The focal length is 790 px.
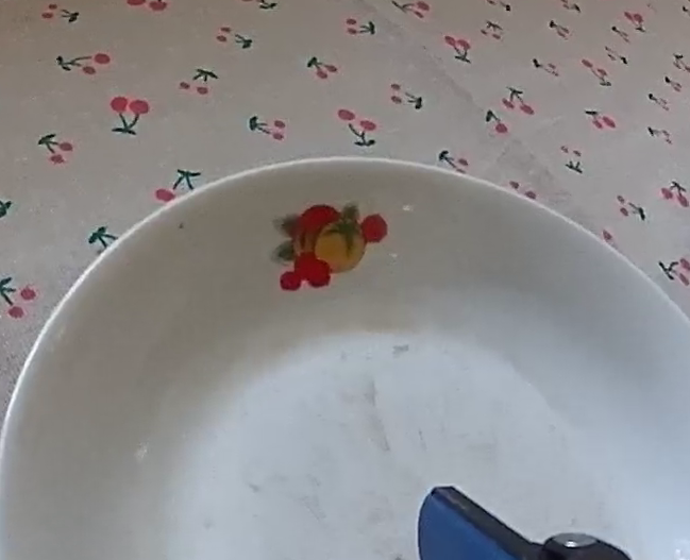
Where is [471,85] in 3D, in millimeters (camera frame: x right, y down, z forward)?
(50, -74, 298)

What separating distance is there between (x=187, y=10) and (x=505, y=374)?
0.171 metres

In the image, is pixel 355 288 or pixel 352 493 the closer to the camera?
pixel 352 493

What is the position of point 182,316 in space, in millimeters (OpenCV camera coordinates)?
(-35, 8, 169)

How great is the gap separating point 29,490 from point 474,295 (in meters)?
0.126

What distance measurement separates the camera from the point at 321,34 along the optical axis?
0.946 ft

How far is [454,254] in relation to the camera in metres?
0.206

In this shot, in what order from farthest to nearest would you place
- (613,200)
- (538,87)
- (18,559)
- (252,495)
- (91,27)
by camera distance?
(538,87) > (613,200) > (91,27) > (252,495) > (18,559)

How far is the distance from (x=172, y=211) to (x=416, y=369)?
0.076 meters

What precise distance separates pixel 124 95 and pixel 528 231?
129 mm

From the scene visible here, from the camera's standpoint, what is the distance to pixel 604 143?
0.303 metres

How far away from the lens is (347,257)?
0.198 m

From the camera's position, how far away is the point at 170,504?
16.0 cm

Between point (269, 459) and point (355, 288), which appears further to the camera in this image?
point (355, 288)

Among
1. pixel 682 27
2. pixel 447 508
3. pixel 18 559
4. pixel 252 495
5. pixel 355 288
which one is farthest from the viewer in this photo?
pixel 682 27

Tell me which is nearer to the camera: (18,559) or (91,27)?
(18,559)

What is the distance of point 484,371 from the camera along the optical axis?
21.0cm

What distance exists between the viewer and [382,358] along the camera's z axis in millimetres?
203

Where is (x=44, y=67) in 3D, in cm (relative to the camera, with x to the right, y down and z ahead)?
(-9.4, -6.9, 23.4)

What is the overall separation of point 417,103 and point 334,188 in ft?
0.327

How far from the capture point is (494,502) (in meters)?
0.185

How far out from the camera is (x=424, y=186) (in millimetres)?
202

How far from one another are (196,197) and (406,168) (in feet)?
0.189
